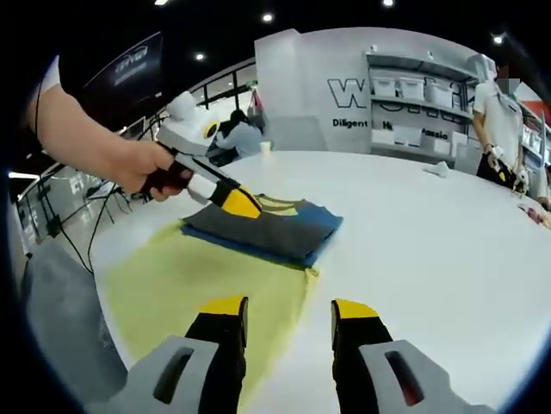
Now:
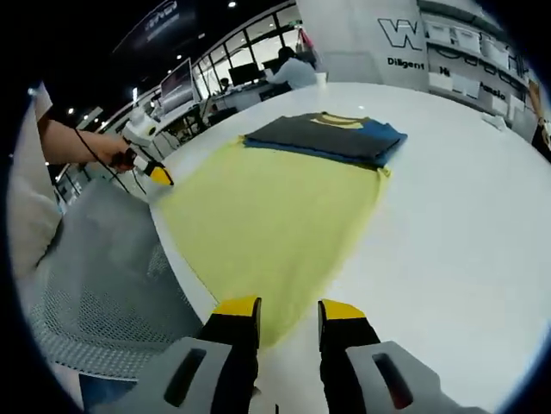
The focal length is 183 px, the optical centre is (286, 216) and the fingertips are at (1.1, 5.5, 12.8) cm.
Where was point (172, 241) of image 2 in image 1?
[116, 323]
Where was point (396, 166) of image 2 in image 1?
[327, 261]
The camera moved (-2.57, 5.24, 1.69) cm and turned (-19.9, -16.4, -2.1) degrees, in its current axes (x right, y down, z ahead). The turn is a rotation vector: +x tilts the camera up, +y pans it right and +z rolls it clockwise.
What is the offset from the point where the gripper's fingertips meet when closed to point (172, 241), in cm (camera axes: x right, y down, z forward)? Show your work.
In image 1: (116, 323)
Lens distortion: too large to triangulate
Depth: about 22.5 cm
Right of the camera: about -16.4 cm
Down from the camera: about 3.5 cm
From the fingertips = (right, down, depth) - fingertips = (-16.4, 3.5, 22.5) - (1.1, 5.5, 12.8) = (-17.5, -2.0, 9.7) cm
Between the fingers? no
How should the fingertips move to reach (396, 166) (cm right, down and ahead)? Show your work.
In image 1: (327, 261)
Lens distortion: too large to triangulate
Depth: about 21.9 cm
Right of the camera: about 15.6 cm
Down from the camera: about -7.2 cm
From the fingertips = (right, down, depth) - fingertips = (15.6, -7.2, 21.9) - (1.1, 5.5, 12.8) = (14.5, -12.7, 9.1) cm
Between the fingers? no
